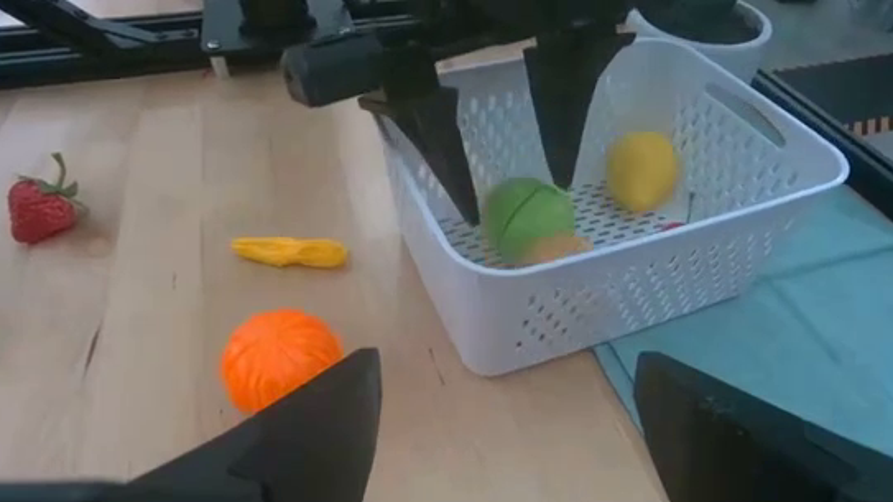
1. What gripper opening do I need for the green ball at pixel column 530, row 211? Measure in centimeters. Leave out the unit.
4.9
2. What is the distance between the camera and the green ball at pixel column 530, row 211? Measure in centimeters. Leave out the unit.
28.5
3. Who's farther from the camera here, the basket at pixel column 525, row 313 or the lemon at pixel column 643, row 158?
lemon
